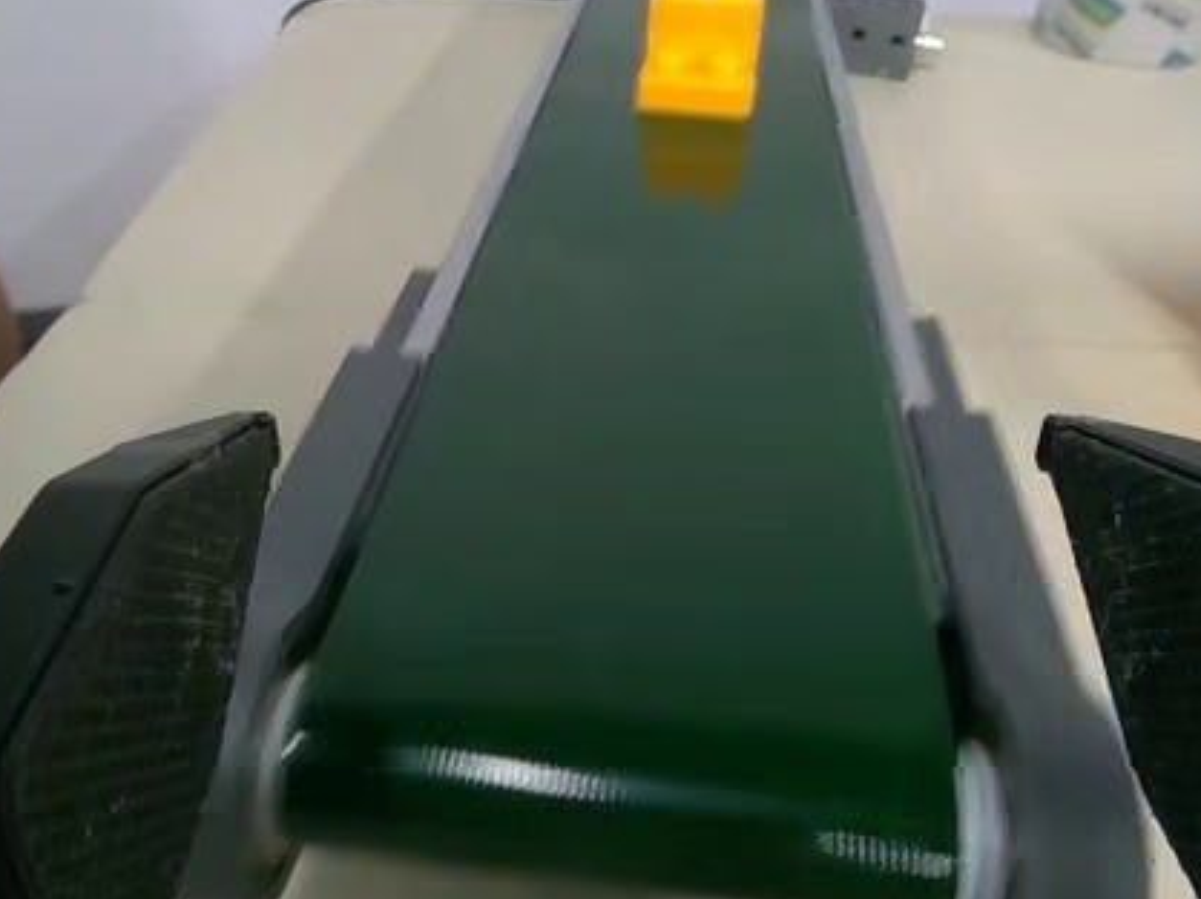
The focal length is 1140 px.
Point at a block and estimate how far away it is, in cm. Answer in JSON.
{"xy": [699, 38], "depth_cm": 29.2}
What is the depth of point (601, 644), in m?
0.13
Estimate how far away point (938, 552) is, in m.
0.14
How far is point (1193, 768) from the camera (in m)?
0.08
